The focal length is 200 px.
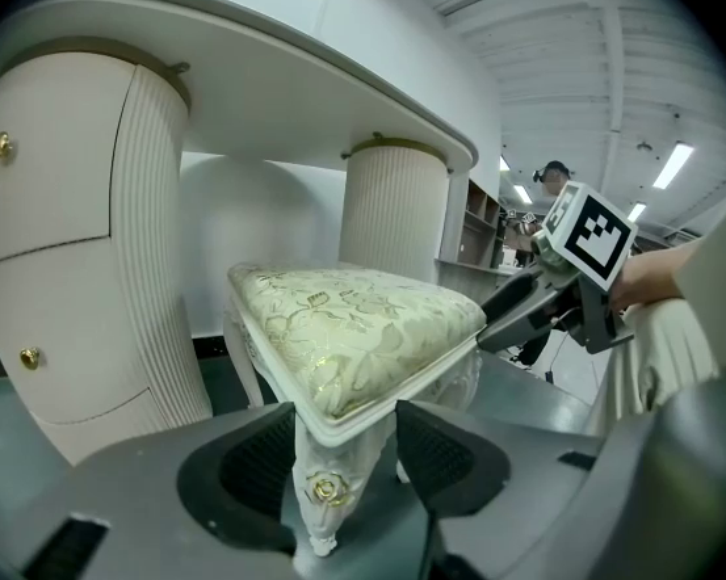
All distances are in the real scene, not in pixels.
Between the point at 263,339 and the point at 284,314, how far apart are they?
23 millimetres

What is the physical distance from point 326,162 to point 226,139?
31.0 centimetres

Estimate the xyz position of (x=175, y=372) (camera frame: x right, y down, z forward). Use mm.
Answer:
(-362, 153, 268)

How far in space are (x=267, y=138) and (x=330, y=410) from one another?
610 mm

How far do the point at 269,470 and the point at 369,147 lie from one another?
1.903 ft

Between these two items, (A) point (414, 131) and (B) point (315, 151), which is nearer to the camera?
(A) point (414, 131)

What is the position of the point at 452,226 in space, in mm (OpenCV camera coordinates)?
(595, -429, 1256)

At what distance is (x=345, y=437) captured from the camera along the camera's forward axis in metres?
0.084

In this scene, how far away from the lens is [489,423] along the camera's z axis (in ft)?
0.199

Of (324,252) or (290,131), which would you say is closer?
(290,131)

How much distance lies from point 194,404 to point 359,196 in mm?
626

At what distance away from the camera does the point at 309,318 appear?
13.5 cm

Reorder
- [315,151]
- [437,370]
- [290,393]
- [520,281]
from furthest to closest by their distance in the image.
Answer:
[315,151]
[520,281]
[437,370]
[290,393]

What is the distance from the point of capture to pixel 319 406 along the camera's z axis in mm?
89

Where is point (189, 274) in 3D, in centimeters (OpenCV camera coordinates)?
(-62.7, -6.8, 57.4)

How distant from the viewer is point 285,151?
0.512 m

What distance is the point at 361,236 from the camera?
501 mm

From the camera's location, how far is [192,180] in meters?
0.505

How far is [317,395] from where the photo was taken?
0.300 feet

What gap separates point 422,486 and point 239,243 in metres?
0.816

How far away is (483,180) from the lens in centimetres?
150.9

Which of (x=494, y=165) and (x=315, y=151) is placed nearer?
(x=315, y=151)

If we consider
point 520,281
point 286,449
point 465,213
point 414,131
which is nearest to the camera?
point 286,449
